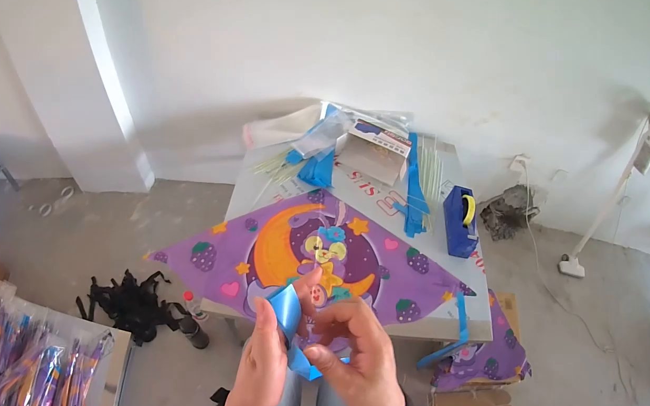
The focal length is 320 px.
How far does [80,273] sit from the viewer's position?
1.10 m

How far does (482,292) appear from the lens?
31.87 inches

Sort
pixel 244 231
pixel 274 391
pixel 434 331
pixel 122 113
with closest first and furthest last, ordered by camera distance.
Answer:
pixel 274 391 < pixel 434 331 < pixel 244 231 < pixel 122 113

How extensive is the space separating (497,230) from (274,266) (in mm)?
1253

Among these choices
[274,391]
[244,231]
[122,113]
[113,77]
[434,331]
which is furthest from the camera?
[122,113]

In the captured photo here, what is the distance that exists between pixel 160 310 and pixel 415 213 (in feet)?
3.20

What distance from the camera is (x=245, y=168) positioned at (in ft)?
3.23

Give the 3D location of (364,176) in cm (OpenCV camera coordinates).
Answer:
(12.5, -8.6, 102.9)

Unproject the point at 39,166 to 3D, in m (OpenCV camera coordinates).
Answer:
(-1.612, -0.286, 1.308)

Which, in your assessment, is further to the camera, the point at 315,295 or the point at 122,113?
the point at 122,113

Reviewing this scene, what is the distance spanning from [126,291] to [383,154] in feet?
3.67

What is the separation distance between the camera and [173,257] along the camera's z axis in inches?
31.16

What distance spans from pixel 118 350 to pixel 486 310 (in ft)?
3.95

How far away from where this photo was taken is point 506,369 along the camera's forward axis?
3.134ft

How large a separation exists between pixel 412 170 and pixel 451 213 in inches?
8.32

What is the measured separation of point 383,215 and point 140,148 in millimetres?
1050

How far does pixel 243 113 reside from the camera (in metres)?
1.24

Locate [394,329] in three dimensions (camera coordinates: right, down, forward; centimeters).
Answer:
(17.4, 29.9, 72.8)

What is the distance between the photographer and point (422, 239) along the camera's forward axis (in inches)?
35.50

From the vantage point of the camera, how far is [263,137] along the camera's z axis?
3.545ft

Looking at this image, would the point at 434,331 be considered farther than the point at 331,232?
No

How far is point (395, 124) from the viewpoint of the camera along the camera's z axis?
117.5 cm
